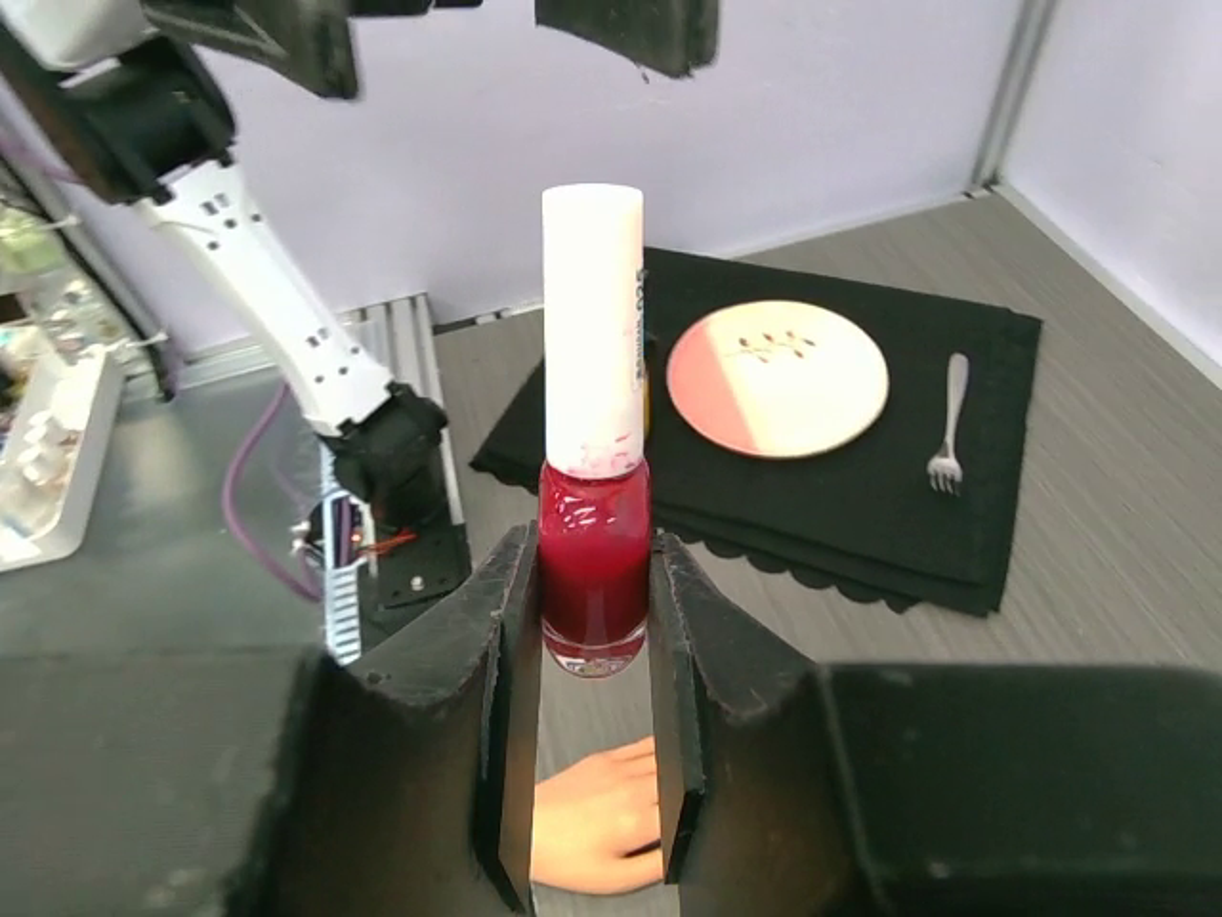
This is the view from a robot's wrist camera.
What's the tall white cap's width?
1.5cm

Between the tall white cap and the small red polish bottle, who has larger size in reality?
the small red polish bottle

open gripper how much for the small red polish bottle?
1.5cm

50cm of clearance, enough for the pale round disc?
yes

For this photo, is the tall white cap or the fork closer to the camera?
the tall white cap

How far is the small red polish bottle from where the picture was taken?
12.1cm

